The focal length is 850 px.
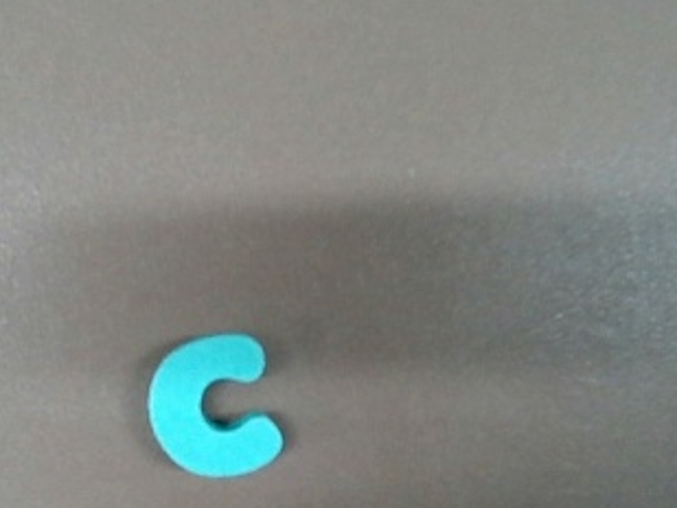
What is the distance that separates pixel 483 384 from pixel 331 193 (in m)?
0.044

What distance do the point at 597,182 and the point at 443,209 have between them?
2.8 centimetres

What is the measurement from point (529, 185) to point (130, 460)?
0.287ft

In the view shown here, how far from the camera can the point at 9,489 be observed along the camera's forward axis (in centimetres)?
14.5

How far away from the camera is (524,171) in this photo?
6.35 inches

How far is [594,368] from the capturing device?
0.532 ft

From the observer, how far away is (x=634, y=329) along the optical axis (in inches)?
6.43

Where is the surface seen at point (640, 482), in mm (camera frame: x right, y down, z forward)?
(55, 43, 163)

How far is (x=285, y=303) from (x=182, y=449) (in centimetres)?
3.2

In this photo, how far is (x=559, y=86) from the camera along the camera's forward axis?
163mm

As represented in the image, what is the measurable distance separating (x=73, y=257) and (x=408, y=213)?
6.1 cm

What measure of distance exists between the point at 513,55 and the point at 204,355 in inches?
3.01

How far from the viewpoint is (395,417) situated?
0.156m

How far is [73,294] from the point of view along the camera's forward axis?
5.83 inches

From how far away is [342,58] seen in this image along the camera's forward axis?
0.157m

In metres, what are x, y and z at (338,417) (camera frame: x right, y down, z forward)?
(0.000, 0.030, 0.155)

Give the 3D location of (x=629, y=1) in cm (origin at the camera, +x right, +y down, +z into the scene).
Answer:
(5.0, -4.4, 16.5)

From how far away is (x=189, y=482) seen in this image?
150mm
